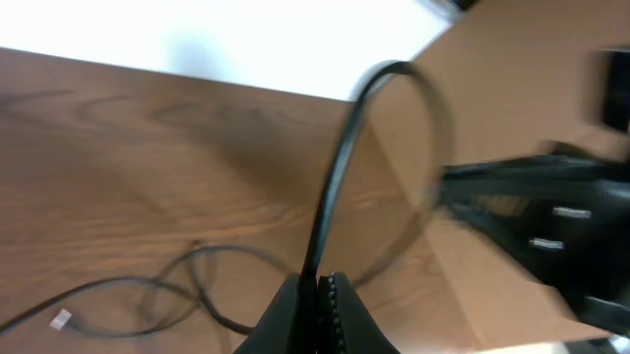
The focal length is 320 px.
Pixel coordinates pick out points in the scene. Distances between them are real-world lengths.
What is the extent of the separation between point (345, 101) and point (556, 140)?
0.57 metres

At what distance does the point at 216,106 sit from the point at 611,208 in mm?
646

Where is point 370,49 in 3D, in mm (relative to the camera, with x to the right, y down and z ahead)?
(137, -329, 822)

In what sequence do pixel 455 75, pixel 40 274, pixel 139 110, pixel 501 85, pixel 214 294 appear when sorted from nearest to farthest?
pixel 40 274 < pixel 214 294 < pixel 139 110 < pixel 501 85 < pixel 455 75

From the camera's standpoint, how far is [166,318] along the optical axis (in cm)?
42.9

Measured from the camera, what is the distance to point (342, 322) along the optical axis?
6.6cm

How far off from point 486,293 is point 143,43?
0.97 metres

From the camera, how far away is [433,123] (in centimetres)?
91.3

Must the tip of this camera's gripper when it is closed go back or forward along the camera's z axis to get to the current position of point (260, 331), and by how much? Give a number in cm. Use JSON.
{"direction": "back", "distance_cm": 3.3}

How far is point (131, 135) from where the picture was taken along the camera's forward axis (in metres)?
0.52

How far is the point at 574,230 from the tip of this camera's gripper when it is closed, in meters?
0.14

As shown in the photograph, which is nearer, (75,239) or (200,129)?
(75,239)

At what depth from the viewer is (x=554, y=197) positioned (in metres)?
0.15

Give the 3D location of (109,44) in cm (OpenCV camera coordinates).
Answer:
(-33.8, -21.6, 51.5)

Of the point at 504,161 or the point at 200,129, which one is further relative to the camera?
the point at 200,129

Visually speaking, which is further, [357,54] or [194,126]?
[357,54]

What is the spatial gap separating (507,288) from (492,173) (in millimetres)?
805

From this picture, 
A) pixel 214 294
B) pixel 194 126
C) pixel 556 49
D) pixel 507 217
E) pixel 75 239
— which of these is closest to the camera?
pixel 507 217

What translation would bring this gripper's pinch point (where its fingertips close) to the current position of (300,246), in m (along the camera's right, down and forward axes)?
(-0.032, 0.103, 0.541)

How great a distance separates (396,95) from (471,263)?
1.748ft

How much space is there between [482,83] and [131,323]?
0.89 m

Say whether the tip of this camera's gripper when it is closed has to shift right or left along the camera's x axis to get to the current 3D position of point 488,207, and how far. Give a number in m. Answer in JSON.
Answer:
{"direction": "right", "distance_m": 0.094}

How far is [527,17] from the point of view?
0.73 m

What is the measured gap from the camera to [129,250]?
0.44 metres

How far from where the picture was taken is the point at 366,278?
712mm

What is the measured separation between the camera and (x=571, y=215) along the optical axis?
154 millimetres

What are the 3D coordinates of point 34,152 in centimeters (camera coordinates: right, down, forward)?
(-37.4, -3.2, 41.9)
